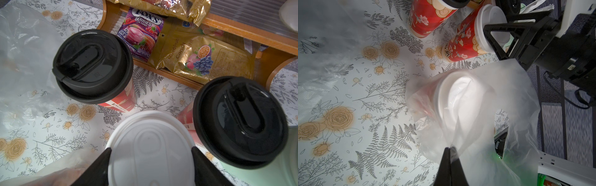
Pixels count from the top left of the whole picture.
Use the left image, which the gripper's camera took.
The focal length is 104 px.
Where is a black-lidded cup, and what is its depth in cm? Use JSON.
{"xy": [92, 64], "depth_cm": 10.9}
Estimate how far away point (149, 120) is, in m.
0.09
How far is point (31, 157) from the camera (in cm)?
24.0
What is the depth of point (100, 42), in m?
0.12
